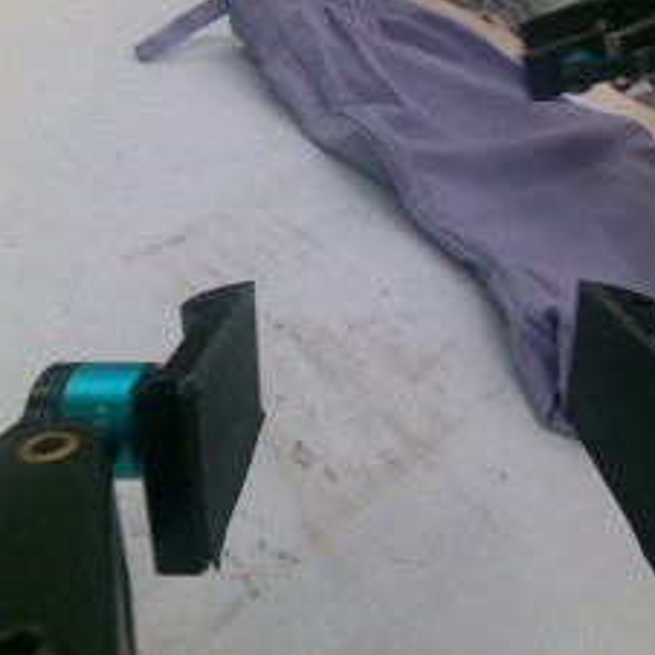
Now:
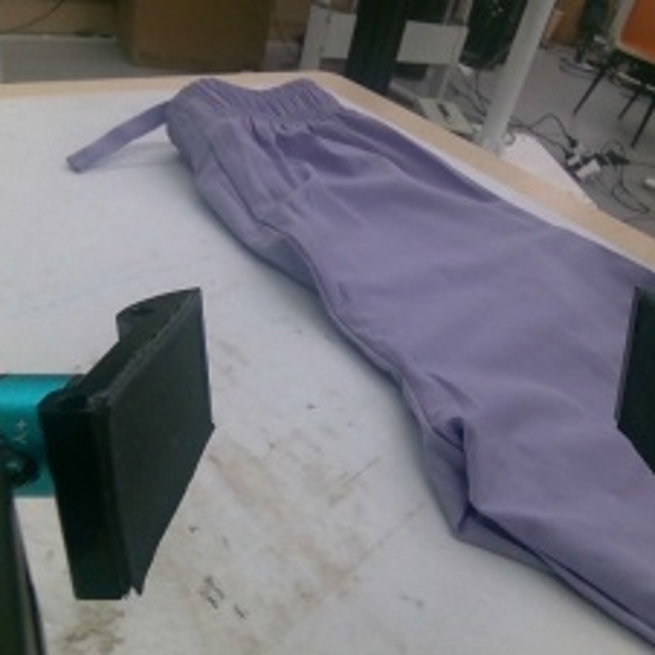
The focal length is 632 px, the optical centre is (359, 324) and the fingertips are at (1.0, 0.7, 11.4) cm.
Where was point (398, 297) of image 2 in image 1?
[481, 192]
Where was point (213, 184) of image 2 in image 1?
[284, 72]
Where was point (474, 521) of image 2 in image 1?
[556, 406]
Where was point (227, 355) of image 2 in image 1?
[300, 240]
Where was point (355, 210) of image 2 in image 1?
[433, 106]
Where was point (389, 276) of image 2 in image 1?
[470, 173]
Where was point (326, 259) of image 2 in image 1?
[403, 154]
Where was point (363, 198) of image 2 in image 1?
[438, 94]
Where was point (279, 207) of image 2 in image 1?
[356, 98]
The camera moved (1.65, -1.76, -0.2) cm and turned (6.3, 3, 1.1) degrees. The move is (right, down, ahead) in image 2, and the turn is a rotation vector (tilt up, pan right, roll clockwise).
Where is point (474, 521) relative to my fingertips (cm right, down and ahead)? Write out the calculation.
Same point in image 1: (556, 406)
Lens distortion: small
Corrected for the turn = (556, 406) rotated by (-6.3, -3, -1.1) degrees = (526, 473)
Parallax in x = 526 − 474 = 52 px
Pixels from centre = 526 − 359 = 167 px
Depth = (focal length × move right − pixels from centre × move ahead) ÷ parallax = (632 × 1.65 − 167 × (-0.2)) ÷ 52 = (1042.8 − (-33.4)) ÷ 52 = 1076.2 ÷ 52 = 20.7 cm
Right of the camera = (x − centre x) × depth ÷ focal length = (474 − 359) × 20.7 ÷ 632 = 3.8 cm
Down from the camera = (y − centre y) × depth ÷ focal length = (521 − 324) × 20.7 ÷ 632 = 6.5 cm
Offset = (right, down, depth) − fingertips = (3.8, 6.5, 20.7) − (1.0, 0.7, 11.4) = (2.8, 5.8, 9.3) cm
Would the fingertips close on that exact spot? no
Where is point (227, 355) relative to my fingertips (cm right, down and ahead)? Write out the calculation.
Same point in image 1: (300, 240)
Lens distortion: small
Corrected for the turn = (300, 240) rotated by (-6.3, -3, -1.1) degrees = (266, 311)
Parallax in y = 311 − 355 = -44 px
Pixels from centre = 311 − 324 = -13 px
Depth = (focal length × move down − pixels from centre × move ahead) ÷ parallax = (632 × (-1.76) − (-13) × (-0.2)) ÷ (-44) = (-1112.32 − 2.6) ÷ (-44) = -1114.92 ÷ (-44) = 25.3 cm
Right of the camera = (x − centre x) × depth ÷ focal length = (227 − 359) × 25.3 ÷ 632 = -5.3 cm
Down from the camera = (y − centre y) × depth ÷ focal length = (355 − 324) × 25.3 ÷ 632 = 1.2 cm
Offset = (right, down, depth) − fingertips = (-5.3, 1.2, 25.3) − (1.0, 0.7, 11.4) = (-6.3, 0.5, 13.9) cm
Would the fingertips close on that exact spot? no
